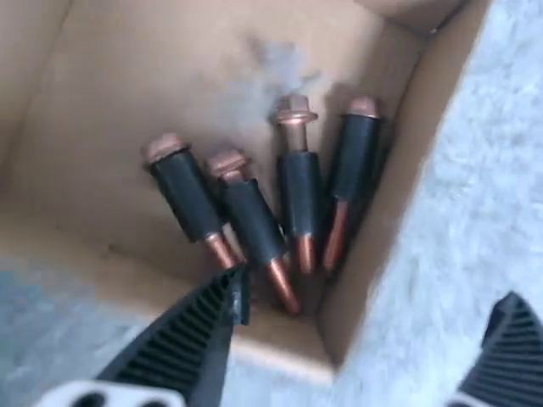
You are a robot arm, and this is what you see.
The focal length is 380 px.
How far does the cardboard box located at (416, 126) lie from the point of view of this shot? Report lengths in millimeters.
I'd estimate 153 mm.

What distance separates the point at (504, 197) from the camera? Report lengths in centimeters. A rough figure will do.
Estimated at 18 cm.

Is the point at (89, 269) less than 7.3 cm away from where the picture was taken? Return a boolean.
False

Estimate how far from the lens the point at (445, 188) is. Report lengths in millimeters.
It's about 183 mm away.

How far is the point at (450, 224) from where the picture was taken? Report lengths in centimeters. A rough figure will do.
It's about 18 cm away.

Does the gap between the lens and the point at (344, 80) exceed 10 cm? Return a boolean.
True

